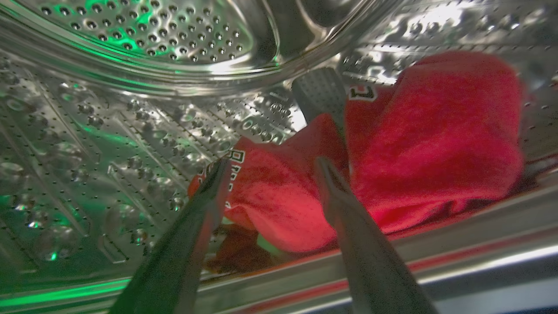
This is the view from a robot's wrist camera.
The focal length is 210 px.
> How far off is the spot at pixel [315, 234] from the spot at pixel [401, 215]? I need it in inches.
Roughly 2.2 in in a straight line.
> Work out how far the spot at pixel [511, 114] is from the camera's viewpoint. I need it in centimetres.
I'd estimate 13.5 cm.
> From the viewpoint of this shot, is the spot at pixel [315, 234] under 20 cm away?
Yes.
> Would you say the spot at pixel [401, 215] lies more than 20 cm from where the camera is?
No.
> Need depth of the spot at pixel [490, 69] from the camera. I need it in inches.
Its depth is about 6.0 in.
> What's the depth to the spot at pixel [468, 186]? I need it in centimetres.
12.5 cm or so.
